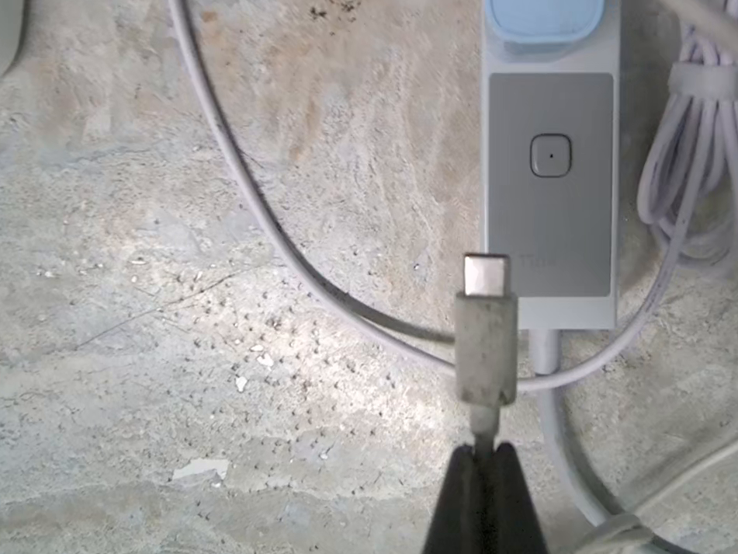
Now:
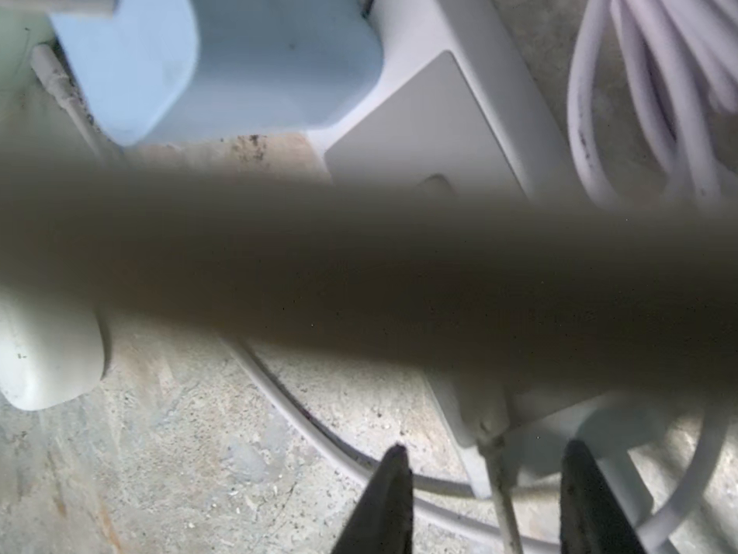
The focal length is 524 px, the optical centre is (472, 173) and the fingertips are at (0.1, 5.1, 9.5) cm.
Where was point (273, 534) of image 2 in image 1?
[172, 311]
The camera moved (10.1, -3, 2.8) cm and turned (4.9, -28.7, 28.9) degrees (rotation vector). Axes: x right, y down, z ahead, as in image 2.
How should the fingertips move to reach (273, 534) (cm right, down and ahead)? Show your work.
Same point in image 1: (172, 311)
Lens distortion: small
Without the rotation = (172, 311) rotated by (-4.9, 28.7, -28.9) degrees = (551, 399)
Disparity in x = 551 − 273 = 278 px
Pixels from centre = 551 − 472 = 79 px
Depth = (focal length × move right − pixels from centre × move ahead) ÷ disparity = (524 × 10.1 − 79 × 2.8) ÷ 278 = (5292.4 − 221.2) ÷ 278 = 5071.2 ÷ 278 = 18.2 cm
Right of the camera ≈ -7.0 cm
Down from the camera ≈ 11.7 cm
Offset = (right, down, depth) − fingertips = (-7.0, 11.7, 18.2) − (0.1, 5.1, 9.5) = (-7.1, 6.6, 8.7) cm
If I closed now, would that point be between the fingertips? no
